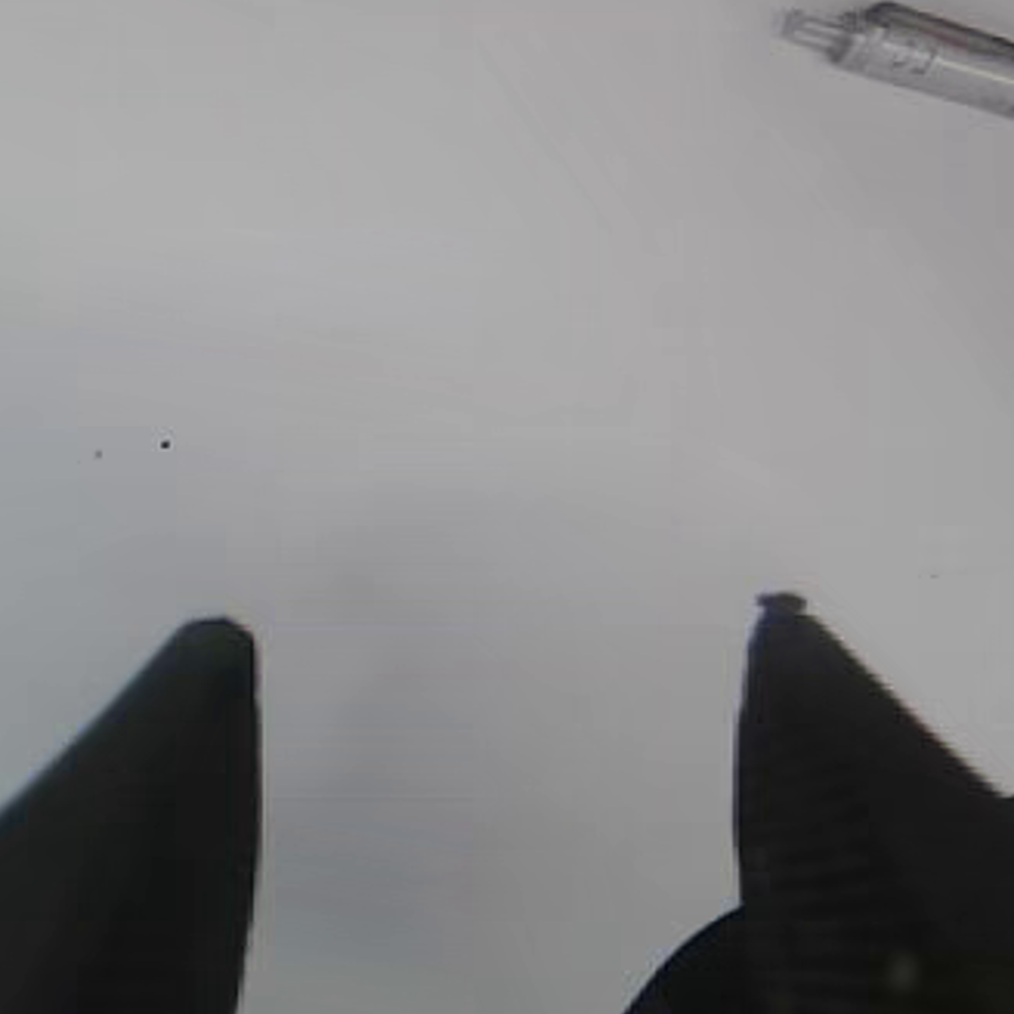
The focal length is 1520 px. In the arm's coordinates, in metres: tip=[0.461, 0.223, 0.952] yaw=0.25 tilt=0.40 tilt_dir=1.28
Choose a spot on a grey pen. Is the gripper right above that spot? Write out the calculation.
Grey pen: at (916, 51)
Spot straight below the gripper: (289, 463)
Offset right in the picture ≈ 0.129 m
Offset up in the picture ≈ 0.085 m
Picture right, in the arm's axes = (cos(yaw), sin(yaw)) = (cos(0.25), sin(0.25)) = (0.969, 0.247)
Picture up, in the arm's axes = (-sin(yaw), cos(yaw)) = (-0.247, 0.969)
Move = offset right × picture right + offset up × picture up = 0.129 × (0.969, 0.247) + 0.085 × (-0.247, 0.969) = (0.104, 0.114) m
Target = tip + move = (0.461, 0.223) + (0.104, 0.114) = (0.565, 0.337) m
Distance to move = √(0.104² + 0.114²) = 0.154 m
Lined up (within 0.02 m)? 0.154 ≥ 0.02, so no
